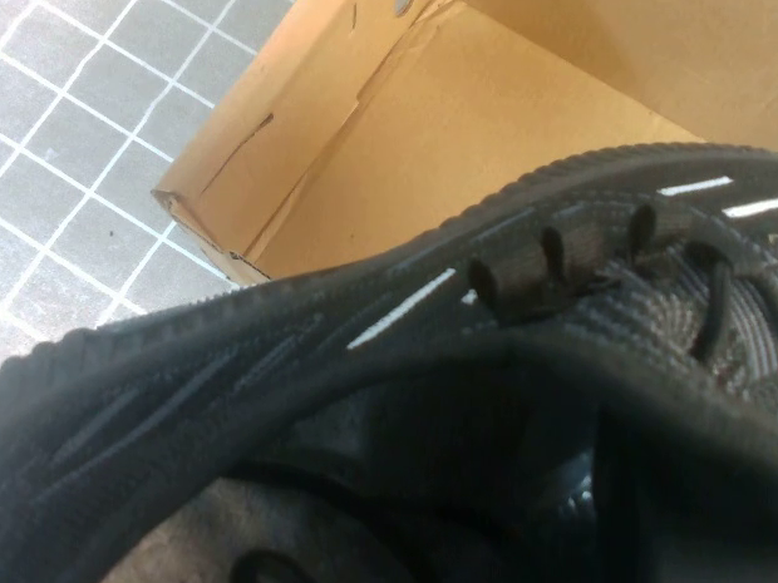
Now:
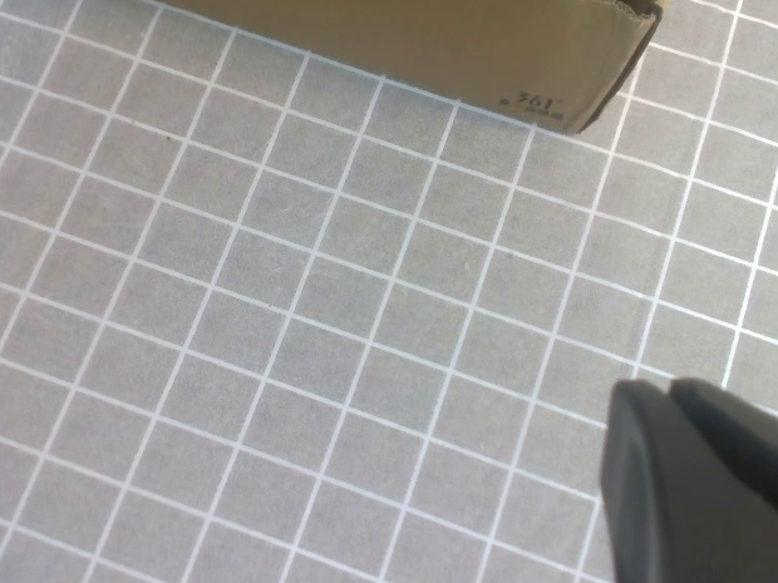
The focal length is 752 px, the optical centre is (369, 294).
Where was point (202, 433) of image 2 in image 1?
out of view
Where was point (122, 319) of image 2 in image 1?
out of view
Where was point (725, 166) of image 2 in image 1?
out of view
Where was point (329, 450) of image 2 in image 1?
out of view
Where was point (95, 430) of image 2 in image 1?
out of view
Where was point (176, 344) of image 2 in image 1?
out of view
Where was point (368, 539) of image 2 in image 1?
out of view
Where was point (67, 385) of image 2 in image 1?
out of view
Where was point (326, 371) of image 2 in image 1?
out of view
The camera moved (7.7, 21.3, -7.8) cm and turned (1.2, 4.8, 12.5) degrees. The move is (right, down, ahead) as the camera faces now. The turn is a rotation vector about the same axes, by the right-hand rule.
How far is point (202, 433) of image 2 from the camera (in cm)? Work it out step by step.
In image 1: out of view, so can't triangulate
Estimated depth ≈ 41.8 cm
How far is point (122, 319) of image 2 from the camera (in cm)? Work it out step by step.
In image 1: out of view, so can't triangulate
Estimated depth ≈ 43.3 cm
